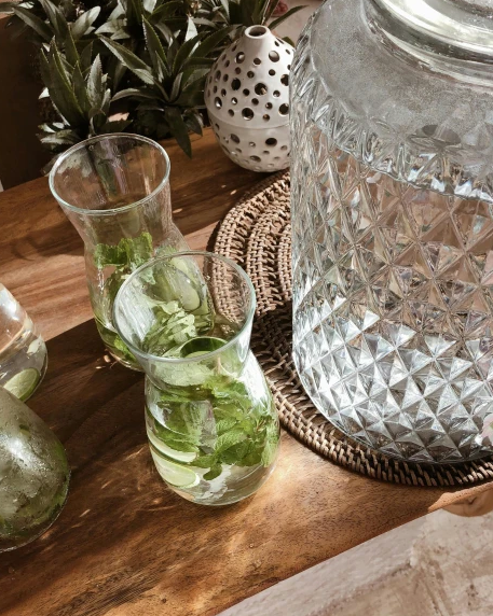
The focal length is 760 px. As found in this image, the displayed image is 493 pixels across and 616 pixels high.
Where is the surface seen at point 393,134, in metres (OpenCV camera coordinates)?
(0.06, -0.08, 0.33)

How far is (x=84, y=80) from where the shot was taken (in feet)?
1.99

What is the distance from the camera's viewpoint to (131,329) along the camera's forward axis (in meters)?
0.40

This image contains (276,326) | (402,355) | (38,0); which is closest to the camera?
(402,355)

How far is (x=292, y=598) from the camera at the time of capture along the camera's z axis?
73cm

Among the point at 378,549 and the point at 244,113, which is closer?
the point at 244,113

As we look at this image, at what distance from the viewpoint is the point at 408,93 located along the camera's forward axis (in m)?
0.32

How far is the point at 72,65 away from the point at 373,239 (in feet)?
1.17

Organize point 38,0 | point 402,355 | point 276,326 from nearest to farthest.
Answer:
point 402,355, point 276,326, point 38,0

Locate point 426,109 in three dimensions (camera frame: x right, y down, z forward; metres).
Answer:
(0.08, -0.09, 0.32)

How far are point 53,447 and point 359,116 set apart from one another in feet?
0.85

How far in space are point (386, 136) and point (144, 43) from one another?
17.2 inches

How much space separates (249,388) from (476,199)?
0.51ft

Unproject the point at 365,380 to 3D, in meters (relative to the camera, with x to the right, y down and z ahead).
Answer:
(0.07, 0.04, 0.45)

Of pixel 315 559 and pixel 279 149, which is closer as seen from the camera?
pixel 315 559

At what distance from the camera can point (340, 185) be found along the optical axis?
0.37m

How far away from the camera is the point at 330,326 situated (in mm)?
443

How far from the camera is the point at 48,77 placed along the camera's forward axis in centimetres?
61

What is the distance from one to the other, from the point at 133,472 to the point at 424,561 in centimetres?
53

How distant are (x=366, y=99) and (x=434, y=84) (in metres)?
0.03

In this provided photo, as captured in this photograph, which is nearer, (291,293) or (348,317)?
(348,317)

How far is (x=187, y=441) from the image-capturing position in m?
0.40

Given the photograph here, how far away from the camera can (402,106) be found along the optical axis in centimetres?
33
